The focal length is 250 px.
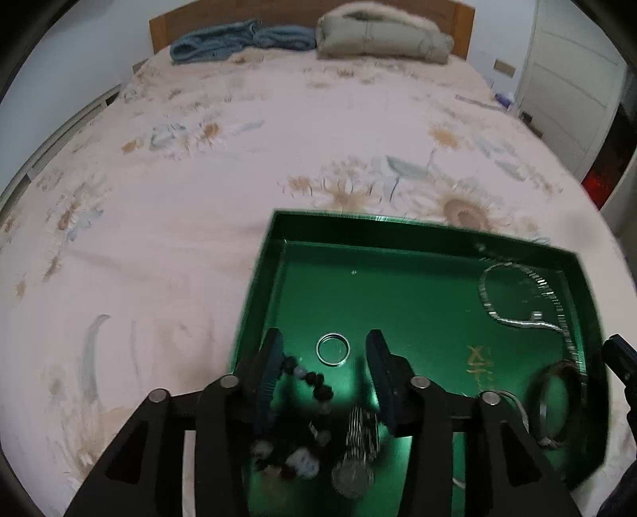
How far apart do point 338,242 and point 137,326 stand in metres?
0.17

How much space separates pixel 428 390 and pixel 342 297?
3.94 inches

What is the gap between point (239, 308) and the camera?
6.05 inches

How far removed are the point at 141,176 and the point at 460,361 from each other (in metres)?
0.41

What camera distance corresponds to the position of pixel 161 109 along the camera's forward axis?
43.1cm

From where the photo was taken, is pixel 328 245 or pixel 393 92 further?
pixel 393 92

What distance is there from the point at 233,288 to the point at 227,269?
17 mm

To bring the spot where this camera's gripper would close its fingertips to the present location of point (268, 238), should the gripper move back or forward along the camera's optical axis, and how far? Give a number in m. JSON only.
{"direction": "forward", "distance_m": 0.023}

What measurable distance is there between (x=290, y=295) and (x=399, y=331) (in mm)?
76

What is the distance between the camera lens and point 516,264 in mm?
176

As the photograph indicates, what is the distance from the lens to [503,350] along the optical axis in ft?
0.45

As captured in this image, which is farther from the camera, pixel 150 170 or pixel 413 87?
pixel 413 87

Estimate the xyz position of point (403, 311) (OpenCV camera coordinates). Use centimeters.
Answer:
(5.4, 2.7, 15.9)

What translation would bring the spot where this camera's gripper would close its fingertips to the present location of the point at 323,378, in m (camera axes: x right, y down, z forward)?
(0.000, 0.027, 0.001)

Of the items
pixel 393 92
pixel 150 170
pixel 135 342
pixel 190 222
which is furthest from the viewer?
pixel 393 92

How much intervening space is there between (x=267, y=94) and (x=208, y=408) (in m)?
0.55

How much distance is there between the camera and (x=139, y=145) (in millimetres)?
311

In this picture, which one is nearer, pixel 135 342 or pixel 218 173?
pixel 135 342

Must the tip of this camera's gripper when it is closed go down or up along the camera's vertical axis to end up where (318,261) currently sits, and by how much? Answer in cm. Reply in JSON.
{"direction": "up", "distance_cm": 4.2}

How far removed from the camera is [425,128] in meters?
0.32

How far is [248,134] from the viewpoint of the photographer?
0.949 feet

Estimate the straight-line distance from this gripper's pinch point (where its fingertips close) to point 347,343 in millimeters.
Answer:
23

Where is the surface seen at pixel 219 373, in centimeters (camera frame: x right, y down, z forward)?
(-6.3, 6.2, 12.9)

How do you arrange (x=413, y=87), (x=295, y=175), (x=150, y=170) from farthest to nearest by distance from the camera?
(x=413, y=87) > (x=150, y=170) > (x=295, y=175)

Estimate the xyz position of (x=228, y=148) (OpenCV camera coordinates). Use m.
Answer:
(-0.122, -0.157, 0.269)

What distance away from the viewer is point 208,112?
0.36 metres

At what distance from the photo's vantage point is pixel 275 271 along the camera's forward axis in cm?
16.9
